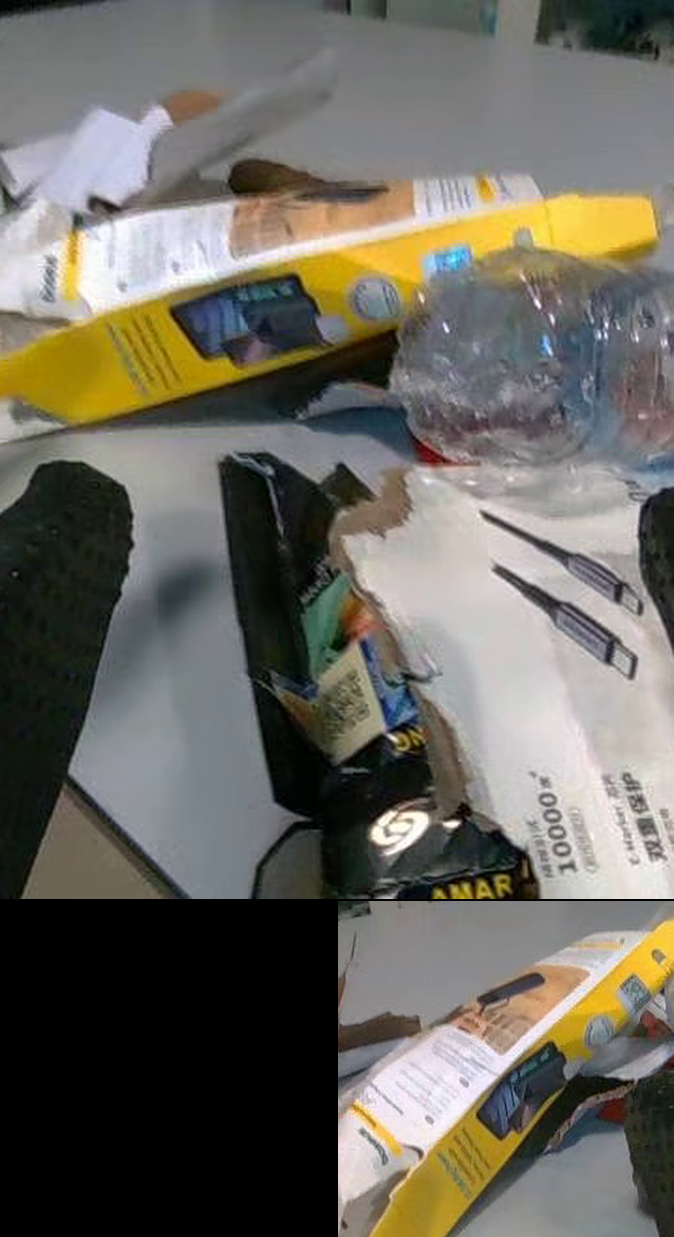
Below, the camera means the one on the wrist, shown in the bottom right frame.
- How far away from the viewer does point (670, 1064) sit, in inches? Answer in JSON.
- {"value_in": 10.5}
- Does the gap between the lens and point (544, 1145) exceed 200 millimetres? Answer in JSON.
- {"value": true}
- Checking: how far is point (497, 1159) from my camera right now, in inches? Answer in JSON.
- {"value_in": 8.7}
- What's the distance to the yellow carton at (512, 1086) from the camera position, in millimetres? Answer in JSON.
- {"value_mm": 219}
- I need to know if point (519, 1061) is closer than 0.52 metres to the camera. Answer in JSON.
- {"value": true}
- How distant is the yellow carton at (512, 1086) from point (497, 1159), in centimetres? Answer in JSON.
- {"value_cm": 3.0}
